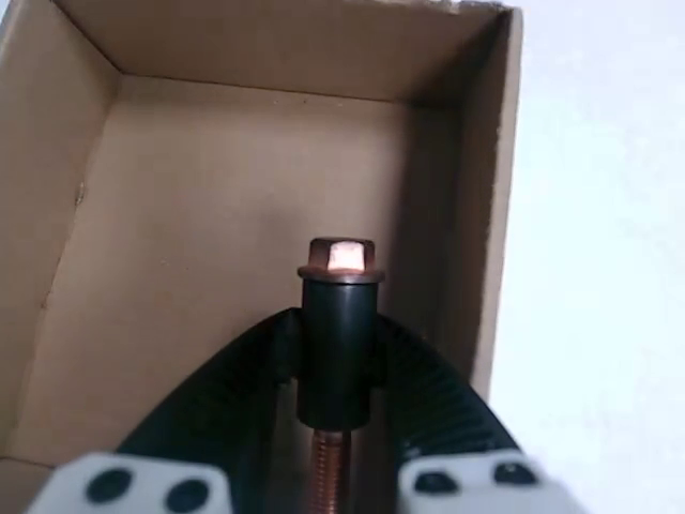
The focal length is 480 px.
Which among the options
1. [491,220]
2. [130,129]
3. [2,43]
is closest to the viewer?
[491,220]

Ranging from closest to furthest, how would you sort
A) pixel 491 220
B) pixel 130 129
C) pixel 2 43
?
pixel 491 220, pixel 2 43, pixel 130 129

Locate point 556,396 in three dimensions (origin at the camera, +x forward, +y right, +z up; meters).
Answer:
(0.157, 0.066, -0.045)

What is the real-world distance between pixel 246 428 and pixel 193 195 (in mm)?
117

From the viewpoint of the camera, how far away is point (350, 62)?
0.167m

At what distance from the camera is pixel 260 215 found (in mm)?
179

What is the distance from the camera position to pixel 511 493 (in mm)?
73

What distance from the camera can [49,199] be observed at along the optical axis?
0.576 feet

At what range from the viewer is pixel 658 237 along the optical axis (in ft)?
0.550

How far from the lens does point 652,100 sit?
18.0 centimetres

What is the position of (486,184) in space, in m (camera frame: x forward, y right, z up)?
(0.134, 0.037, 0.020)

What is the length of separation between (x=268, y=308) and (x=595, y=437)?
0.377ft

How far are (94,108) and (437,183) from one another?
5.41 inches

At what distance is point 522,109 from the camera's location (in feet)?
0.604

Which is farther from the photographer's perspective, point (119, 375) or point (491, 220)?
point (119, 375)

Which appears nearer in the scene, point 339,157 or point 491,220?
point 491,220

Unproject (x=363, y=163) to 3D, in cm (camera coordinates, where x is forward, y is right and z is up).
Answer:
(18.1, 0.4, 3.5)

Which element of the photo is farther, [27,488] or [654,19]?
[654,19]

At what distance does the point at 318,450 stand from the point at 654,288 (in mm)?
124

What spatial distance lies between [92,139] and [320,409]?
0.145 metres

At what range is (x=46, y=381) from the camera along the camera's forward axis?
17.0 cm

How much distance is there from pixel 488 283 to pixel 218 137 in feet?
0.401

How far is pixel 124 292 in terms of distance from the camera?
0.577 ft
